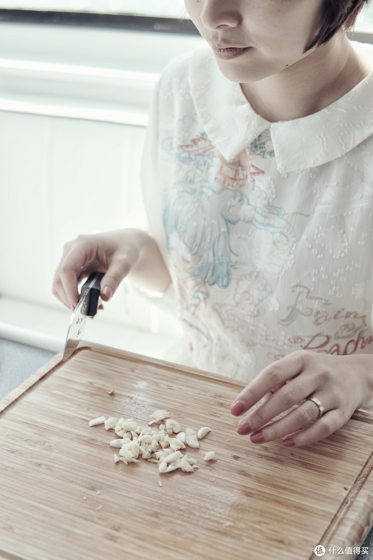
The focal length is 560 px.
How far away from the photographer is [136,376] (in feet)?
2.73

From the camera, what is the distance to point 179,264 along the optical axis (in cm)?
110

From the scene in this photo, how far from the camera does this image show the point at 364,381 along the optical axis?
0.77 meters

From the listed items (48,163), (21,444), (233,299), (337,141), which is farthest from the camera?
(48,163)

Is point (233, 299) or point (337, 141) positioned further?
point (233, 299)

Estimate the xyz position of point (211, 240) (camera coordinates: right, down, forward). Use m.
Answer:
(0.05, -0.07, 1.02)

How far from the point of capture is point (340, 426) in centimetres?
71

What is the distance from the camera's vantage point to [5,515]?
601 mm

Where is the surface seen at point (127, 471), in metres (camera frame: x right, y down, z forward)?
(-0.07, 0.23, 0.66)

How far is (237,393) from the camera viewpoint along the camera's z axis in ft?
2.61

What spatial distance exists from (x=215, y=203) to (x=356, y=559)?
62 centimetres

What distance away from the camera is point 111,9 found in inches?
64.1

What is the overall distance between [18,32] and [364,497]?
5.57 ft

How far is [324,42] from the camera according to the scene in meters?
0.75

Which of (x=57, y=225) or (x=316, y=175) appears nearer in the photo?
(x=316, y=175)

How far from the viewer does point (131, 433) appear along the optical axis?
28.3 inches

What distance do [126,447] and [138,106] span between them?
3.60 ft

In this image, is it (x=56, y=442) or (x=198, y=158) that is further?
(x=198, y=158)

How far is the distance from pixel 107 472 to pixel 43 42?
1491mm

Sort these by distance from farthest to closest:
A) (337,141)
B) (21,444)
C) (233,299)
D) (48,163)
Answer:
(48,163), (233,299), (337,141), (21,444)

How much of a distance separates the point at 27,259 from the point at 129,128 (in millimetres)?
550

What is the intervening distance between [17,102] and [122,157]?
39 centimetres

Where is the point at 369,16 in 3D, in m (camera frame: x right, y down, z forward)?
(0.42, -0.61, 1.29)
